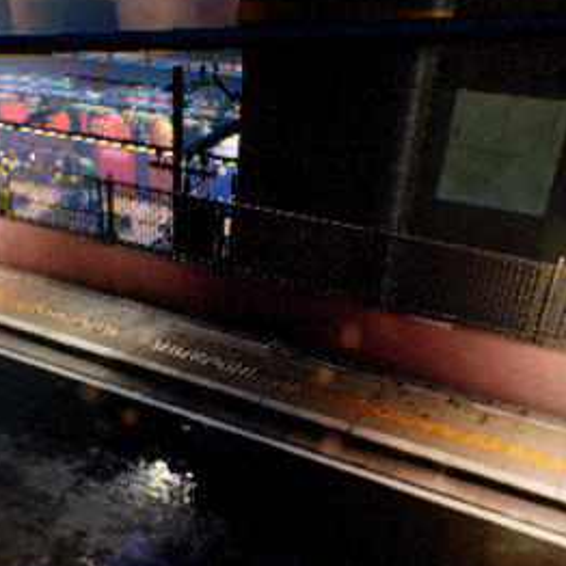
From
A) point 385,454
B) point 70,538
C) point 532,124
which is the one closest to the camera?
point 70,538

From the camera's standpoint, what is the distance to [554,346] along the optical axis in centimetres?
1007

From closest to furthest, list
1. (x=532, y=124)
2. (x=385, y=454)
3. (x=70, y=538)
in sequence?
(x=70, y=538)
(x=385, y=454)
(x=532, y=124)

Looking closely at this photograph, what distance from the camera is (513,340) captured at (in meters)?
10.4

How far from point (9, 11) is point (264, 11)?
2621 inches

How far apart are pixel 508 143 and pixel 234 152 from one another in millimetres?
19188

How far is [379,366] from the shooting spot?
37.2 feet

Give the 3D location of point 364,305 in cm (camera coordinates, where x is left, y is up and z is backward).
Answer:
(-125, -44, -1119)

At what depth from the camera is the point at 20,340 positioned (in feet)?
38.5

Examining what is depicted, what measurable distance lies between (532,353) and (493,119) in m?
11.6

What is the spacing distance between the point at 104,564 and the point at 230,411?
11.4ft

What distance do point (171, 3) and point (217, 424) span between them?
182 ft

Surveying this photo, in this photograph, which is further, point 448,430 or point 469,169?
point 469,169

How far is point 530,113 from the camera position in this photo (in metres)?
19.9

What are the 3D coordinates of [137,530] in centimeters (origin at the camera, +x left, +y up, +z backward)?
(171, -292, -765)

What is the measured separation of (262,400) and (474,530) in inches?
137

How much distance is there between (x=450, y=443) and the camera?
9541 millimetres

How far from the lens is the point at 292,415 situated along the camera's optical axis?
390 inches

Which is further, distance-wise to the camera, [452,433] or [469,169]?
[469,169]

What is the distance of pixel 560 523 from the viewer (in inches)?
333

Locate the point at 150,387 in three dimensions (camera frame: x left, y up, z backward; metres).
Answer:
(2.11, -1.69, -10.62)

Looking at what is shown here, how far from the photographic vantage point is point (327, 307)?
11.4m
